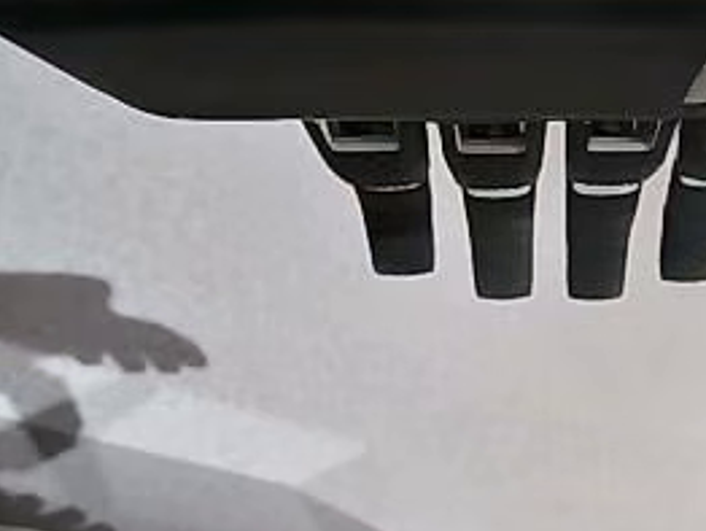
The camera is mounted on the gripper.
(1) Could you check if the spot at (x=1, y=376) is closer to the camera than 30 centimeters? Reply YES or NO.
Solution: NO.
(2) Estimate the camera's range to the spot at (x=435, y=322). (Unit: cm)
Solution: 78 centimeters.
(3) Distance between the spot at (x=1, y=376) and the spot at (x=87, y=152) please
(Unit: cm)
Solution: 16 centimeters.
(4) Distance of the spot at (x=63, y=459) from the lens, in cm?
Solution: 65 centimeters.
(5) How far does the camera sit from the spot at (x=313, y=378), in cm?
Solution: 73 centimeters.
